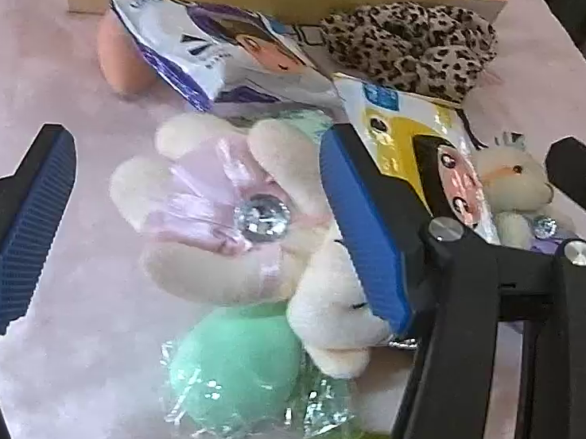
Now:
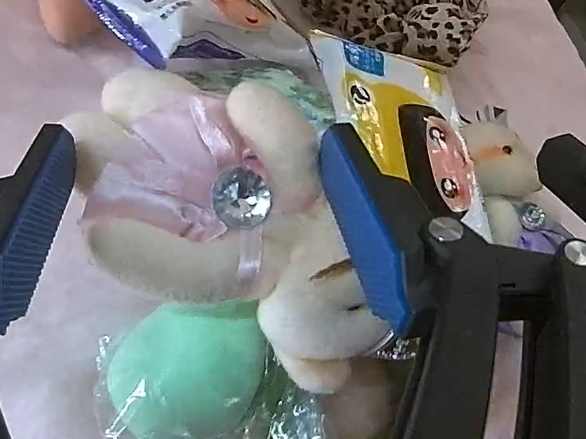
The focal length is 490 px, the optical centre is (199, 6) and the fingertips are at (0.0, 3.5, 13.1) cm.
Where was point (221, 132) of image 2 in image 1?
[243, 166]
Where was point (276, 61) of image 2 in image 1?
[307, 103]
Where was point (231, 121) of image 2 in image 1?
[253, 155]
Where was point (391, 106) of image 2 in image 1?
[406, 137]
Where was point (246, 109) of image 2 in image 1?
[262, 143]
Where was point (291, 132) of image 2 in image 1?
[302, 160]
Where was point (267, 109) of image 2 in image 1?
[280, 141]
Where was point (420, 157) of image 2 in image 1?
[432, 180]
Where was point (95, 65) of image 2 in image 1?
[152, 113]
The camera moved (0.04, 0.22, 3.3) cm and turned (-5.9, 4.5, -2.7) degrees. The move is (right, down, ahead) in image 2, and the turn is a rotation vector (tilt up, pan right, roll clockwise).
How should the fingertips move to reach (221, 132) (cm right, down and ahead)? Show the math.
Match in image 1: (243, 166)
Lens distortion: too large to triangulate
Estimated depth: about 11.6 cm
Right of the camera = (x - centre x) * depth / focal length = (221 - 199) * 11.6 / 490 = 0.5 cm
Down from the camera = (y - centre y) * depth / focal length = (132 - 6) * 11.6 / 490 = 3.0 cm
Offset = (right, down, depth) - fingertips = (0.5, 3.0, 11.6) - (0.0, 3.5, 13.1) = (0.5, -0.5, -1.5) cm
If I closed now, would that point be between the fingertips? yes
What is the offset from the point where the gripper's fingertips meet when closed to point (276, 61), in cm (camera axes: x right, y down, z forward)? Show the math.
Match in image 1: (307, 103)
Lens distortion: too large to triangulate
Estimated depth: about 16.9 cm
Right of the camera = (x - centre x) * depth / focal length = (276 - 199) * 16.9 / 490 = 2.7 cm
Down from the camera = (y - centre y) * depth / focal length = (61 - 6) * 16.9 / 490 = 1.9 cm
Offset = (right, down, depth) - fingertips = (2.7, 1.9, 16.9) - (0.0, 3.5, 13.1) = (2.7, -1.6, 3.8) cm
If I closed now, would that point be between the fingertips? no
